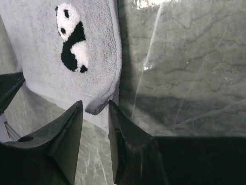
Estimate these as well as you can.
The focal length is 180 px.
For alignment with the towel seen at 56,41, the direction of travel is left.
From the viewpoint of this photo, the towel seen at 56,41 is 8 inches away.
